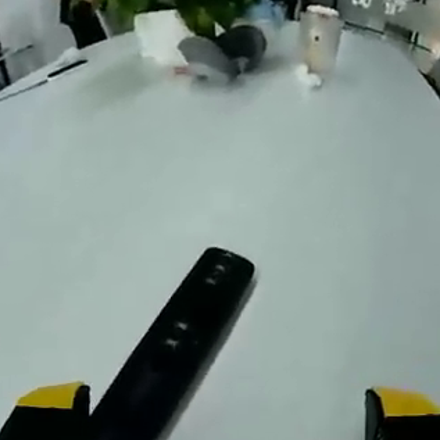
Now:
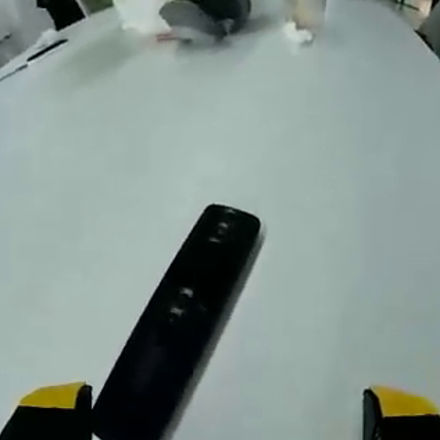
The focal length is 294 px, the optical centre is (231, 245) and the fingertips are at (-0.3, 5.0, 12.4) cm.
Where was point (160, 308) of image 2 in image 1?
[155, 341]
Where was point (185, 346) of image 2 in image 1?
[177, 374]
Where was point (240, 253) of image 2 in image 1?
[234, 292]
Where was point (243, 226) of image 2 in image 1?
[238, 270]
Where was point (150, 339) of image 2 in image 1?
[145, 367]
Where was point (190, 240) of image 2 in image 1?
[188, 280]
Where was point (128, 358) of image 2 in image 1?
[123, 383]
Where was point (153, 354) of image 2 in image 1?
[148, 379]
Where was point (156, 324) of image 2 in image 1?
[150, 354]
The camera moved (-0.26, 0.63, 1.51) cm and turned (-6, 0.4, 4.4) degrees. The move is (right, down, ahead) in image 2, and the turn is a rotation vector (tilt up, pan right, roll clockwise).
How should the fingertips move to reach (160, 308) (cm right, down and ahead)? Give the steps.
In image 1: (155, 341)
Lens distortion: small
With the camera's turn undone = (155, 341) rotated by (6, -0.4, -4.4) degrees = (161, 314)
Disparity in y = 314 - 308 = 6 px, too small to triangulate
Depth by eye ~ 14.7 cm
Right of the camera ~ -3.7 cm
Down from the camera ~ 3.3 cm
From the fingertips = (right, down, depth) - fingertips = (-3.7, 3.3, 14.7) - (-0.3, 5.0, 12.4) = (-3.4, -1.7, 2.3) cm
Between the fingers? no
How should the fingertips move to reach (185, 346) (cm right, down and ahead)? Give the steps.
In image 1: (177, 374)
Lens distortion: too large to triangulate
Depth by eye ~ 13.9 cm
Right of the camera ~ -2.3 cm
Down from the camera ~ 5.0 cm
From the fingertips = (right, down, depth) - fingertips = (-2.3, 5.0, 13.9) - (-0.3, 5.0, 12.4) = (-2.0, 0.0, 1.5) cm
Between the fingers? maybe
